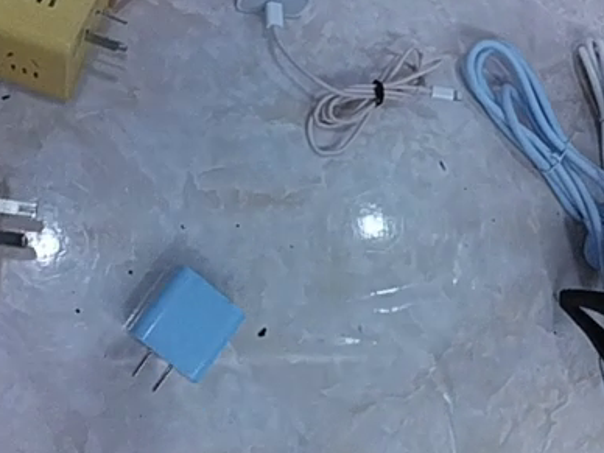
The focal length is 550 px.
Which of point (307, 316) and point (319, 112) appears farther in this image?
point (319, 112)

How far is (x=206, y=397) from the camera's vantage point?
277 mm

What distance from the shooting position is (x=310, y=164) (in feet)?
1.05

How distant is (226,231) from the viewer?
296mm

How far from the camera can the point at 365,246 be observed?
1.078 feet

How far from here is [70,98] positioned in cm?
27.1

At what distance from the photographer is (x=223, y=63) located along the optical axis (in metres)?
0.31

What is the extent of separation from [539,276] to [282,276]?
0.671 ft

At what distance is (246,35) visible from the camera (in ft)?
1.04

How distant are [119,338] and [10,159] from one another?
0.349ft

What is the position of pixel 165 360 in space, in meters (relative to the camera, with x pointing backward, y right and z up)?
(-0.250, -0.065, -0.062)

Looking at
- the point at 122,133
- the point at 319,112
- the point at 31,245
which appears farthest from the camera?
the point at 319,112

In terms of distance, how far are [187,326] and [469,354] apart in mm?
194

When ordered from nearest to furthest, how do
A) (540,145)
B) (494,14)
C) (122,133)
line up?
1. (122,133)
2. (540,145)
3. (494,14)

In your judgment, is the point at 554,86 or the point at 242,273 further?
the point at 554,86

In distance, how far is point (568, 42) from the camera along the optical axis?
0.45 m

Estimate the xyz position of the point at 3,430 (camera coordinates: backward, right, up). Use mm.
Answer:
(-233, -150, -98)

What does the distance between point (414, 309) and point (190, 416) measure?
0.498 ft

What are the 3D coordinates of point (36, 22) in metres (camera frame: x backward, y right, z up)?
(-0.211, -0.118, 0.088)

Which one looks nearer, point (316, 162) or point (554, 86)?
point (316, 162)

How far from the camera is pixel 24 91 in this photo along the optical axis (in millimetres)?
261

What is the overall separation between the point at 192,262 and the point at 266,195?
5.7 cm

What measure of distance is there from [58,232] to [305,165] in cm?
14.4
